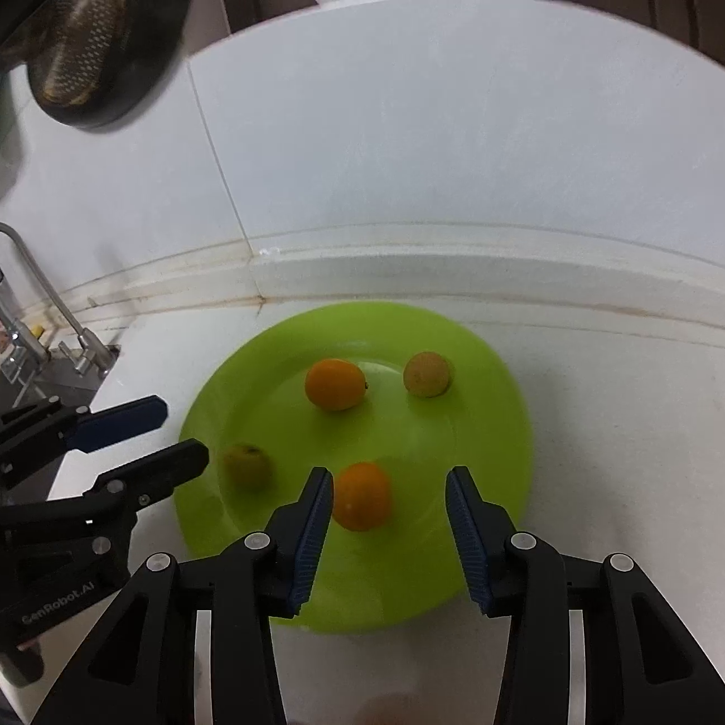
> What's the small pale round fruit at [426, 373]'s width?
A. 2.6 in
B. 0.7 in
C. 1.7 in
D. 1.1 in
D.
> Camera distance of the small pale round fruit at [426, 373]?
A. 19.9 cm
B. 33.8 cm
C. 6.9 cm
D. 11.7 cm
A.
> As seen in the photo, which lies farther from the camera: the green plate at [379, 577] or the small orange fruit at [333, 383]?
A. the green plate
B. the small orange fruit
B.
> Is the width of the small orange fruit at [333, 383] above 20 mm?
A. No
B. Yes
B.
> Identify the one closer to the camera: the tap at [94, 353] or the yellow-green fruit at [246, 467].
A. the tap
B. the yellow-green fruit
B.
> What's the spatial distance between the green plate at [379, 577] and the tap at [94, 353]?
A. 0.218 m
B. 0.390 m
B.
